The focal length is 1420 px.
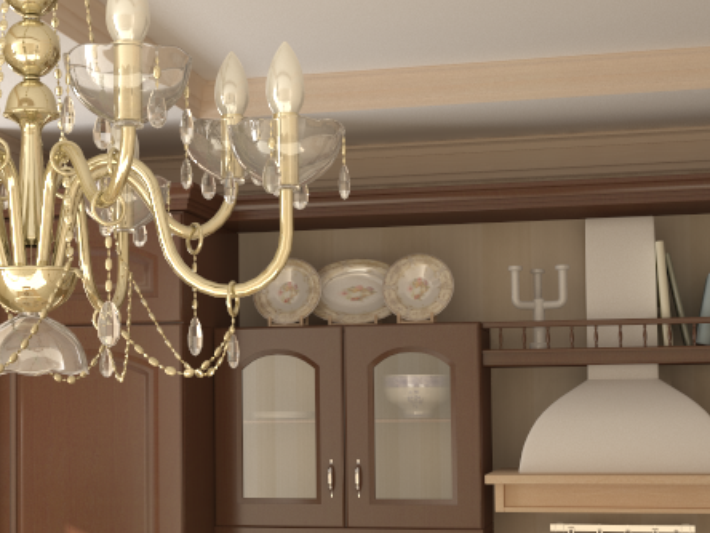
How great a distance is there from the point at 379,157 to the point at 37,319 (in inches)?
132

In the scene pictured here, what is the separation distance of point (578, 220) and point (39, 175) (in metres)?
3.32

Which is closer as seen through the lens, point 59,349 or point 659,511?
point 59,349

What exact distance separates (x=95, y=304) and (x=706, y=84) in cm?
275

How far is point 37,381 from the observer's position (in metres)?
4.08

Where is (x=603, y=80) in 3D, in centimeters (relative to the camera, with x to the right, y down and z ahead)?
(66, -49, 386)

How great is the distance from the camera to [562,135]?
441 cm

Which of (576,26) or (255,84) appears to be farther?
(255,84)

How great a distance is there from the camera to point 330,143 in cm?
118

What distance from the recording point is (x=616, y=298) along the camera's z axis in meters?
4.20

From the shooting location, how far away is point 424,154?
14.8ft

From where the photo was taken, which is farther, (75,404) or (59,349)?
(75,404)

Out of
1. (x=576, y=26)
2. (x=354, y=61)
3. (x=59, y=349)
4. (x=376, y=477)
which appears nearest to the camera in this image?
(x=59, y=349)

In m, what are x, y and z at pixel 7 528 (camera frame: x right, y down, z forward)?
(-1.01, 0.76, 4.06)

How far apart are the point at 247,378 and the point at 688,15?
167 centimetres

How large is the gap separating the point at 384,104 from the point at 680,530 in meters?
1.54

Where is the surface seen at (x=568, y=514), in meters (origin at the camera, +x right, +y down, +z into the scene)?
(0.65, 0.76, 4.34)

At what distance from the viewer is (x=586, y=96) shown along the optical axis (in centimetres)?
389

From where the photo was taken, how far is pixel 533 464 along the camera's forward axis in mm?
4020

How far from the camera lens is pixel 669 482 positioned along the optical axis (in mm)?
3852

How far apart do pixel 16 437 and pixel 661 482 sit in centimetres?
183

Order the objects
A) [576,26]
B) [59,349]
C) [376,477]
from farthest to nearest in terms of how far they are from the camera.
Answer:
[376,477]
[576,26]
[59,349]

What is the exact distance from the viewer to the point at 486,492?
13.8 ft
